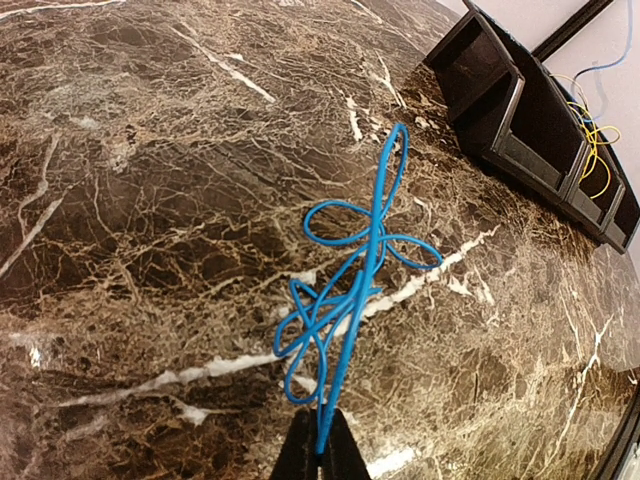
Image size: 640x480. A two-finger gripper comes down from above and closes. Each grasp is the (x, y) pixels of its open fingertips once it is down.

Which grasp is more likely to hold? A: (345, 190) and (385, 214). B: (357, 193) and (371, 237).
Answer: A

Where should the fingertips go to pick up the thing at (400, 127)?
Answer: [[342, 191], [388, 225]]

